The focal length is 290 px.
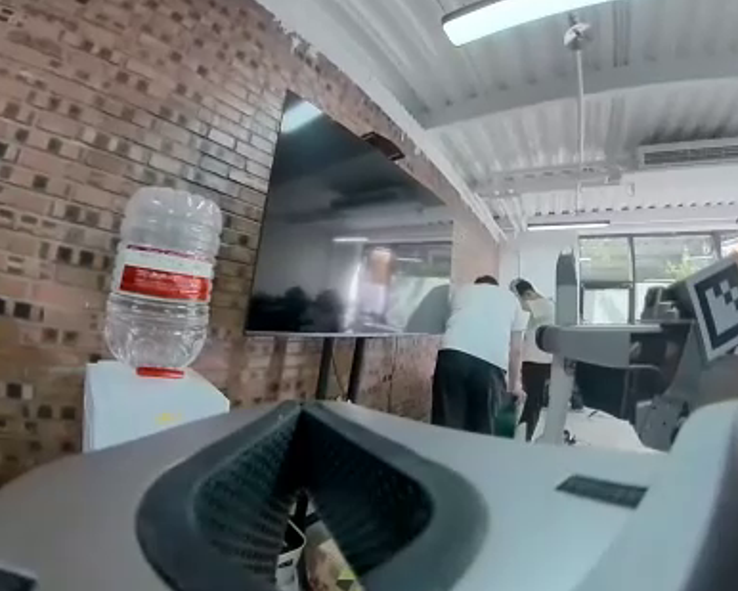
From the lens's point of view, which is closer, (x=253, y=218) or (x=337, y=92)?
(x=253, y=218)

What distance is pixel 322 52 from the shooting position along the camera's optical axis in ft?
4.465

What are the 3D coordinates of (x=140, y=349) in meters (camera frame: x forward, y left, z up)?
(0.514, 0.495, -0.137)

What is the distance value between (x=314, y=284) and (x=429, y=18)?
82.46 inches

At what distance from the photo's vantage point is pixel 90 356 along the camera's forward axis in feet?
2.098

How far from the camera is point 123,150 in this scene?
63.7 centimetres

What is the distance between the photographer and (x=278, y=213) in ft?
2.437

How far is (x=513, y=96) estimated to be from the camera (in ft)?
7.241

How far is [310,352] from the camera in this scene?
148.1 cm

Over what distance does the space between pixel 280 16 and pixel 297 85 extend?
438mm

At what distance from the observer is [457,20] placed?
1137mm

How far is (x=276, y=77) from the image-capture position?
1.110 m

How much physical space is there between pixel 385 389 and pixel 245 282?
4.831 feet

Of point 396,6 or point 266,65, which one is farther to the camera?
point 396,6

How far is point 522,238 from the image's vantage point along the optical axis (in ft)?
18.249

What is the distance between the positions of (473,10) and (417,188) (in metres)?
1.016

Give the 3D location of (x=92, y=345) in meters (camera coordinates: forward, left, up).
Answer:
(0.643, 0.834, -0.189)

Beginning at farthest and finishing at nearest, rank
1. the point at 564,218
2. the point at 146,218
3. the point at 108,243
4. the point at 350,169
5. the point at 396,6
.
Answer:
the point at 564,218, the point at 396,6, the point at 350,169, the point at 108,243, the point at 146,218

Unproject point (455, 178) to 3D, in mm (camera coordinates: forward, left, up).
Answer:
(3410, -1113, 1400)

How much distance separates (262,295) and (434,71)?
2.490 meters

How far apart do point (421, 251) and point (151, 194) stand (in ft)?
3.975

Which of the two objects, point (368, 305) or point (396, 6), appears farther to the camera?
point (396, 6)

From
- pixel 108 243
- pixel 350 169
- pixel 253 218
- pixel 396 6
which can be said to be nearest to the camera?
pixel 108 243
